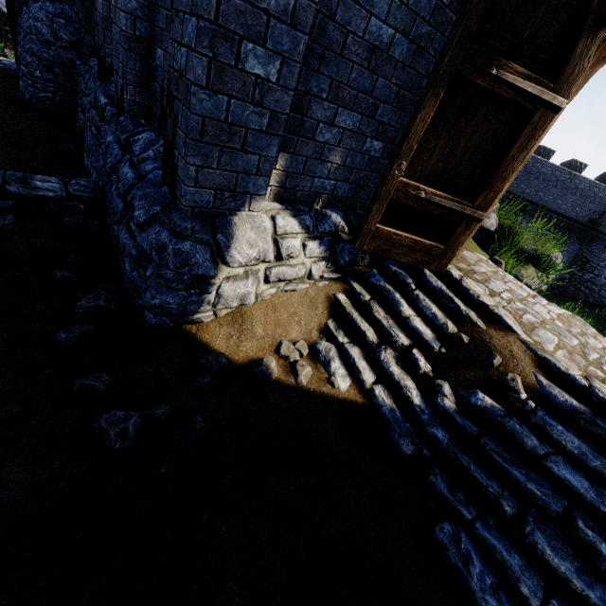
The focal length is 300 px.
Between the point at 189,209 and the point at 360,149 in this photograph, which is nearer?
the point at 189,209

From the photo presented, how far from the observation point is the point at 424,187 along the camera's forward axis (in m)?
3.41

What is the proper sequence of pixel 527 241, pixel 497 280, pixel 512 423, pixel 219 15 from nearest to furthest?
pixel 219 15 < pixel 512 423 < pixel 497 280 < pixel 527 241

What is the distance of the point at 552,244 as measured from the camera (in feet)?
24.7

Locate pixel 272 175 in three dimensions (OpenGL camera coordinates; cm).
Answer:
(-34, 139, -331)

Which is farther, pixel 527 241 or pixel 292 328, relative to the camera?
pixel 527 241

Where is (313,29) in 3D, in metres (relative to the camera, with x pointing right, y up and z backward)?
(0.09, 2.35, -2.61)

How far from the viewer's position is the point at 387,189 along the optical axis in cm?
339

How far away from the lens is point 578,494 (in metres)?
2.63

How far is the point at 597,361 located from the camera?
374 centimetres

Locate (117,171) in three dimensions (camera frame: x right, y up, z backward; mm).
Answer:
(-2321, 1644, -3799)

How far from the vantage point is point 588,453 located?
2783mm

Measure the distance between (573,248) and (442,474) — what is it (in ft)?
94.3

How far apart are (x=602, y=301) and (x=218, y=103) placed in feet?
102

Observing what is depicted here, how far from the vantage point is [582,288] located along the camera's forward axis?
2361 cm

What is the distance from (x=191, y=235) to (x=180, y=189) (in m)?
0.41

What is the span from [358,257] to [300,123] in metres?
1.86

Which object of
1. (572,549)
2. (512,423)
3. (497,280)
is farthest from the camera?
(497,280)

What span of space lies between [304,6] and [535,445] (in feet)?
13.8

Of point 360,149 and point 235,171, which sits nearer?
point 235,171

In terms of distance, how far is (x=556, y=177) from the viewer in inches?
842

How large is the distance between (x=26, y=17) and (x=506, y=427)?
13.1m

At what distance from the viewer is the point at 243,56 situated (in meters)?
2.23
